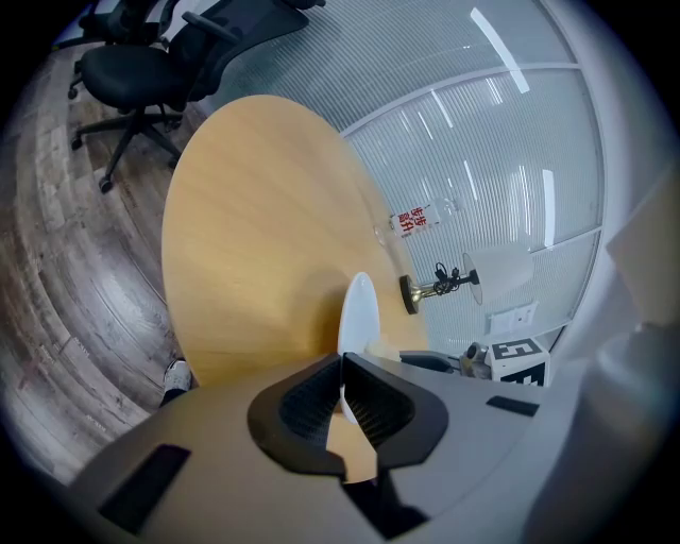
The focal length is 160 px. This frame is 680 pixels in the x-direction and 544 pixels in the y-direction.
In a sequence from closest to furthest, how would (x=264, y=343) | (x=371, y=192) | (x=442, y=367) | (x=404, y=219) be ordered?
1. (x=264, y=343)
2. (x=442, y=367)
3. (x=404, y=219)
4. (x=371, y=192)

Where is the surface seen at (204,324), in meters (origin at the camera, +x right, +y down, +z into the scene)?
(-0.075, 0.029, 0.072)

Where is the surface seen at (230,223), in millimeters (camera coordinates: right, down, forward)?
(-79, -36, 101)

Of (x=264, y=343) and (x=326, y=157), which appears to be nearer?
(x=264, y=343)

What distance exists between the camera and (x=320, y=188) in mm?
231

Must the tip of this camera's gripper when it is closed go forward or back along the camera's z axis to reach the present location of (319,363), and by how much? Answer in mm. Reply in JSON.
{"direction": "back", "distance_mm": 23}

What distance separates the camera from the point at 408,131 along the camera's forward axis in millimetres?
617

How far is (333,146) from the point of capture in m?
0.363

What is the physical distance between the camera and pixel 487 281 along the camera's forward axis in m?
0.323

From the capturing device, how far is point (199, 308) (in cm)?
7.2

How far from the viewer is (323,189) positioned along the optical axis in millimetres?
239

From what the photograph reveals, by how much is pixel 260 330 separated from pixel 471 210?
1.098 meters

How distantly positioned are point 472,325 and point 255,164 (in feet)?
5.735

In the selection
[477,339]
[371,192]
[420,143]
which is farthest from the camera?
[477,339]

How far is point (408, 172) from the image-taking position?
739 millimetres

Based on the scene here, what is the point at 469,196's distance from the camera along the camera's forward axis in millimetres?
695

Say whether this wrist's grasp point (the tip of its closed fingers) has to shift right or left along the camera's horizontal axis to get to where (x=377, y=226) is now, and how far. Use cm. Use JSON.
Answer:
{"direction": "right", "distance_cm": 10.0}

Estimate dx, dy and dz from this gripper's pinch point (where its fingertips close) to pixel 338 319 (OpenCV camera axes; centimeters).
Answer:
(-0.9, -0.2, 6.5)

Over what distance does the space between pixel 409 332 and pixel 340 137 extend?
0.695m

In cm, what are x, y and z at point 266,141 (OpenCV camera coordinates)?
(-8.9, -16.1, 15.4)

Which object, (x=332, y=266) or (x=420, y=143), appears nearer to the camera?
(x=332, y=266)

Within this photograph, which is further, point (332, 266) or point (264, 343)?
point (332, 266)

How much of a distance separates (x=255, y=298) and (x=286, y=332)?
3.5cm

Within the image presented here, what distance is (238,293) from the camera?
0.310ft

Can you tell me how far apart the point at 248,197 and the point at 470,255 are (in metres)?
0.500

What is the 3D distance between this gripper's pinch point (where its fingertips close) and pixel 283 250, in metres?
0.098

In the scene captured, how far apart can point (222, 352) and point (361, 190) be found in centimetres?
47.8
